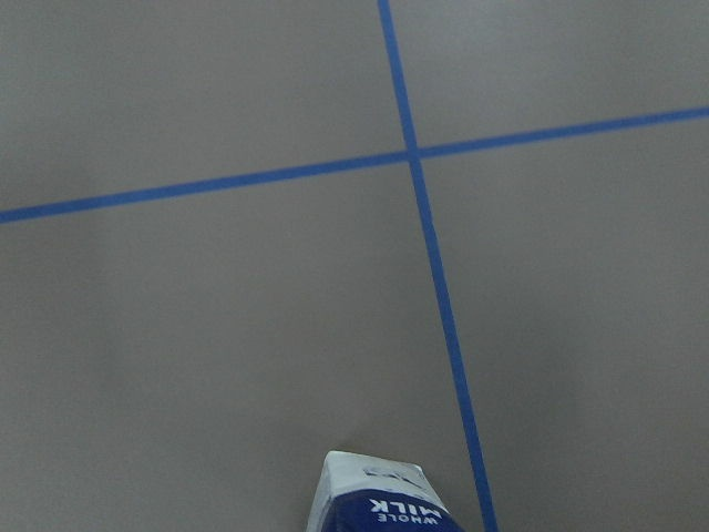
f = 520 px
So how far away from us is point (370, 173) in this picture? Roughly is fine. about 43 centimetres
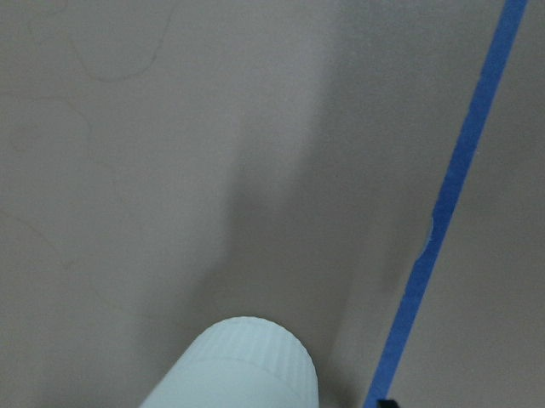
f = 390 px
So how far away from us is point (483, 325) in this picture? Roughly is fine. about 21 centimetres
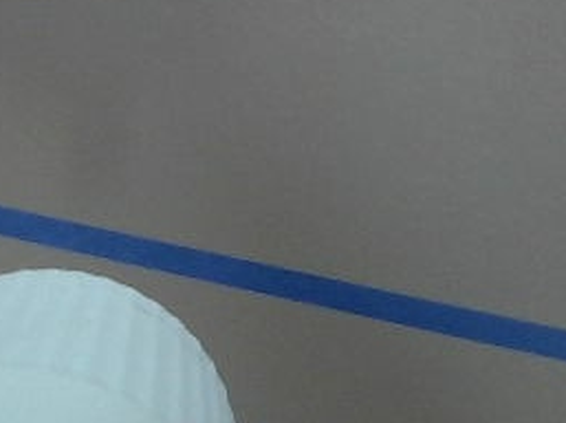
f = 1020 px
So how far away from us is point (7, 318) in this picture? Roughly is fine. about 15 centimetres
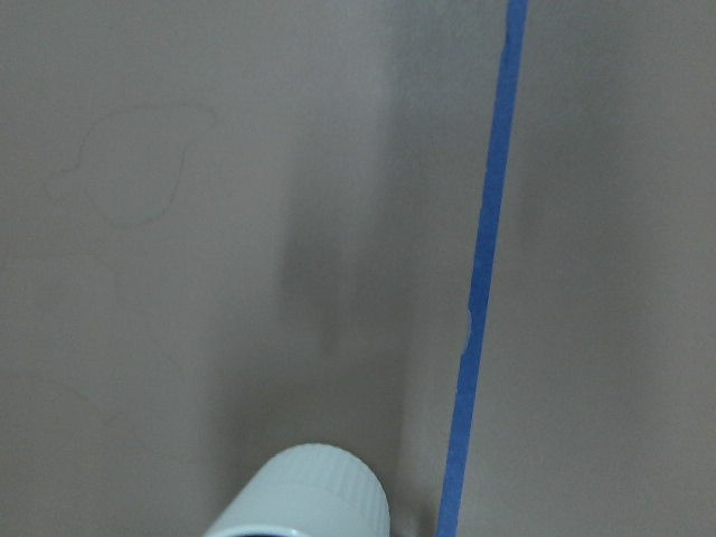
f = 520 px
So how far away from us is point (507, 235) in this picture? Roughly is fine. about 27 centimetres
